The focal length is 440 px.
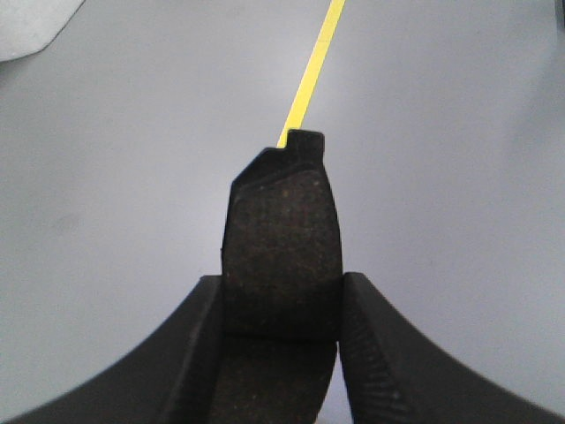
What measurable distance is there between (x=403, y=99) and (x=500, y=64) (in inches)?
13.28

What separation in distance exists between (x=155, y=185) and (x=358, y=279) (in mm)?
1276

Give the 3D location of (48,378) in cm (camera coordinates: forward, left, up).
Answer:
(105.7, 55.4, -43.1)

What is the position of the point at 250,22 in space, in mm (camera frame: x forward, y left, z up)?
(1701, 118, 683)

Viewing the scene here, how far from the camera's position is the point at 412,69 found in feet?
4.787

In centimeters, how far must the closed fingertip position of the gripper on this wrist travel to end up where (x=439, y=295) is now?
101.5

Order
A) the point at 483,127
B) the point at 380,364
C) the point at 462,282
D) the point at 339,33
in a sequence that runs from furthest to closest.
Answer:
the point at 339,33
the point at 483,127
the point at 462,282
the point at 380,364

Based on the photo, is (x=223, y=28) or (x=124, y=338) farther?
(x=223, y=28)

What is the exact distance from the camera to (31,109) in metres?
1.580

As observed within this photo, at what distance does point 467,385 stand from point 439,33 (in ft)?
5.492

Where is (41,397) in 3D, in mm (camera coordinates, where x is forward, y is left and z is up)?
(1034, 561, -465)

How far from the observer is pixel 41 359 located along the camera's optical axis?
1.085 m

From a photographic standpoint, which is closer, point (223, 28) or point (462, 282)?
point (462, 282)

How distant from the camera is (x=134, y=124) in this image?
58.22 inches

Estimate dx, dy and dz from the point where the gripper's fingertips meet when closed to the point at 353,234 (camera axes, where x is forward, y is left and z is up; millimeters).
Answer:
(1038, -193, -65)

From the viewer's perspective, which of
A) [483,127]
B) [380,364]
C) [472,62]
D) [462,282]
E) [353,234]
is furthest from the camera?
[472,62]

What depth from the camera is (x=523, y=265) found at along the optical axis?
1.055 metres

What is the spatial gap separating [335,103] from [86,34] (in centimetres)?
108.3

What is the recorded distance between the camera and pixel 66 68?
5.520ft

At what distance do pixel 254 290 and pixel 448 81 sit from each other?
1.460 metres

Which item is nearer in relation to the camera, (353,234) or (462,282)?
(462,282)

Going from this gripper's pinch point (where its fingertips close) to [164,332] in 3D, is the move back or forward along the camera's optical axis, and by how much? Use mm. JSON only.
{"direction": "back", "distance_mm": 34}

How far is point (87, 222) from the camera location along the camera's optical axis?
128.3 cm

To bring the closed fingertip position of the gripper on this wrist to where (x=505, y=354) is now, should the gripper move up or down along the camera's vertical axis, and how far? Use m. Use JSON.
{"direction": "down", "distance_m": 0.309}

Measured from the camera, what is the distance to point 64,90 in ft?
5.298

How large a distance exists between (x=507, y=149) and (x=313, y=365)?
1303 millimetres

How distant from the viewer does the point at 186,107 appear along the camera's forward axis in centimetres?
149.2
